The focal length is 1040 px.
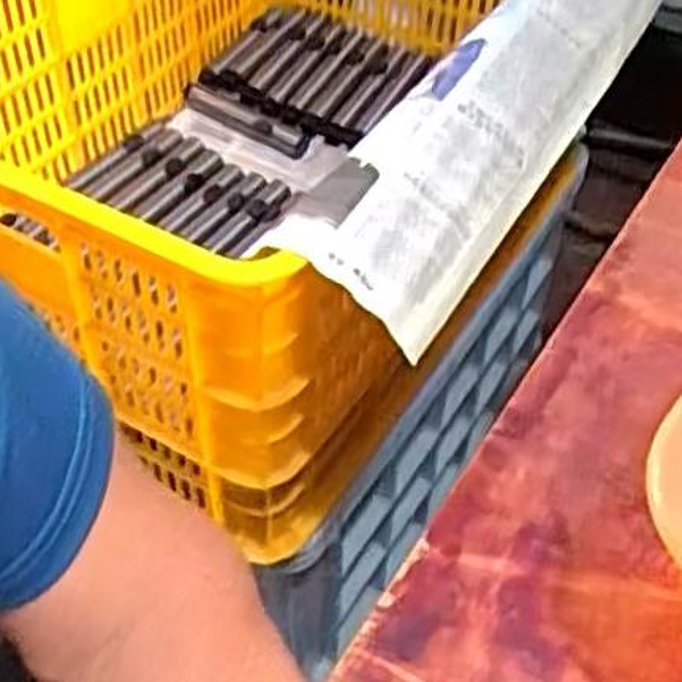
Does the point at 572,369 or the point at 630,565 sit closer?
the point at 630,565

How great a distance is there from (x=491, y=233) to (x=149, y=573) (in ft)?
1.227

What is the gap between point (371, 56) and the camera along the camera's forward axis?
107.7cm

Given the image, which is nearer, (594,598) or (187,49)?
(594,598)

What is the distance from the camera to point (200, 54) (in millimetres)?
1073

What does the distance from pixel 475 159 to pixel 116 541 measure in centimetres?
41.3

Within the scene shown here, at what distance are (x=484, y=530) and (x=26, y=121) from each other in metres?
0.667

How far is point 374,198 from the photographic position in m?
0.623

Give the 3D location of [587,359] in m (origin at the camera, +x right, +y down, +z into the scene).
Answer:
(0.113, 0.008, 0.482)

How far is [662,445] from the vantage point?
1.127 ft

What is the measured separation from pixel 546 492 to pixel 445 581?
0.196ft

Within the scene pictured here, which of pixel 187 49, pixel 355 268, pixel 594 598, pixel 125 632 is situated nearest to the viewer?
pixel 125 632

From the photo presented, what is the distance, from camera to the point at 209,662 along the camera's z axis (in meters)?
0.314

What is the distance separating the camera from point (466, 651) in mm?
391

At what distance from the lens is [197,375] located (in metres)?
0.664

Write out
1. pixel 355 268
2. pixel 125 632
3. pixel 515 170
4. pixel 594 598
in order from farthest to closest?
pixel 515 170 → pixel 355 268 → pixel 594 598 → pixel 125 632

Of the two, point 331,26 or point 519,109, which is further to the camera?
point 331,26

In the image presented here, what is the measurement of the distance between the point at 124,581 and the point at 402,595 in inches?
5.09

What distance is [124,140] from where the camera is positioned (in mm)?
995

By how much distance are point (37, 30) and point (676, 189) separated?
23.31 inches

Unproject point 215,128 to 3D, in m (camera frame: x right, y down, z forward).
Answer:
(-0.130, -0.221, 1.069)

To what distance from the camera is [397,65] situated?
3.529 ft

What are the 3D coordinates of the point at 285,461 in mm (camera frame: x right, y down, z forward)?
(-38, 82, 717)
